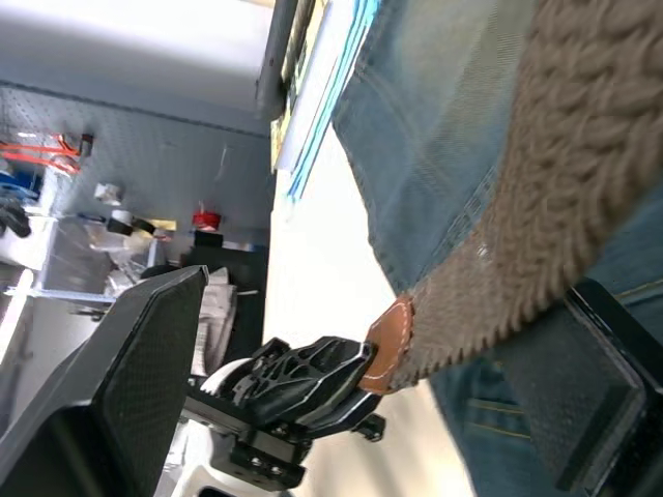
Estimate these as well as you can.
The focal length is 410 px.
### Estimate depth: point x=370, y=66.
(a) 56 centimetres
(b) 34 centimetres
(b) 34 centimetres

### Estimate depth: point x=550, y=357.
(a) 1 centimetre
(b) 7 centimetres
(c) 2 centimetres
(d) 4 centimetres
(b) 7 centimetres

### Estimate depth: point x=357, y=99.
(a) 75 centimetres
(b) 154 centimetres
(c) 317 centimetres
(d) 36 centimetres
(d) 36 centimetres

